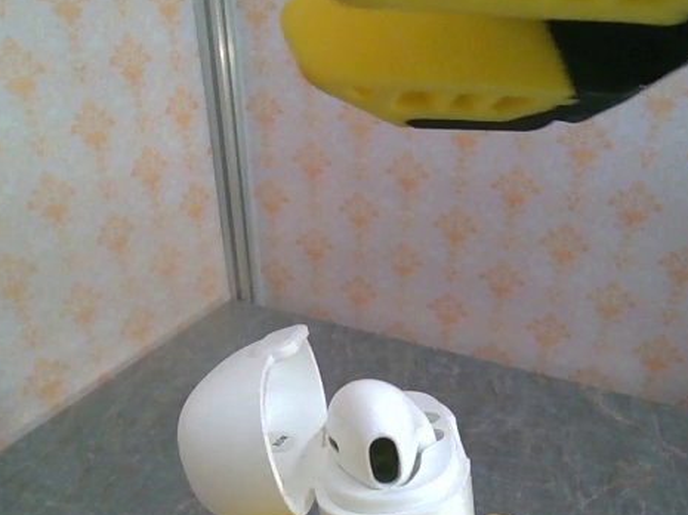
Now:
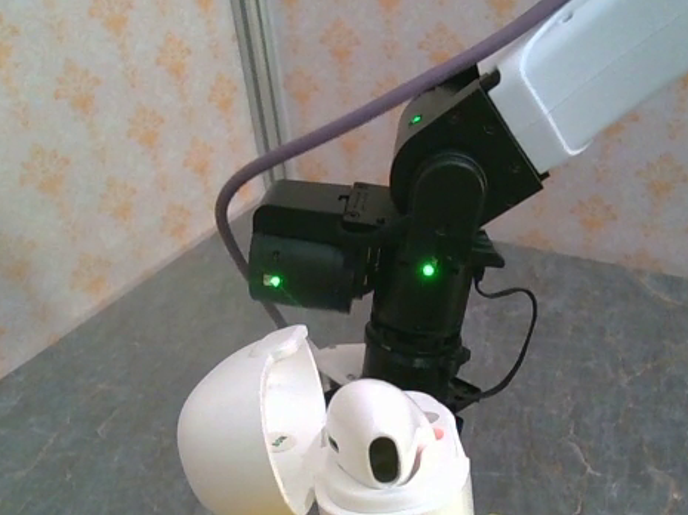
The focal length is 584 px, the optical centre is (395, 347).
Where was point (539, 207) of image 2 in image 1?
[497, 322]
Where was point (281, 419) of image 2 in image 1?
moved
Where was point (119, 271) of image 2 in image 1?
[76, 375]
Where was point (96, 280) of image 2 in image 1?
[52, 384]
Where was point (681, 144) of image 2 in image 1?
[627, 274]
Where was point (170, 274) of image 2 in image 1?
[130, 378]
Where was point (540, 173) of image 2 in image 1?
moved
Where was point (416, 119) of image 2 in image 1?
moved
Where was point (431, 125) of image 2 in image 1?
moved
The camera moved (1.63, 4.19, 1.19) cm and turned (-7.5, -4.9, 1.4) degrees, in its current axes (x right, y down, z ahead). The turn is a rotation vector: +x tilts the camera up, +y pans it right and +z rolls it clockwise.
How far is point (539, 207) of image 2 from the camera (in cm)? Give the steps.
In image 1: (497, 322)
Lens distortion: small
With the camera's turn undone = (497, 322) rotated by (7.5, 4.9, -1.4) degrees = (550, 240)
Shift in y = 240 - 207 = 33 px
Pixels from centre = 240 - 347 = -107 px
Depth = (focal length * move down - pixels from centre * move ahead) / shift = (584 * 4.19 - (-107) * 1.19) / 33 = (2446.96 - (-127.33)) / 33 = 2574.29 / 33 = 78.0 cm
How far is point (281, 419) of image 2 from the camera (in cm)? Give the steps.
In image 1: it moved, so can't triangulate
Depth: about 9.2 cm
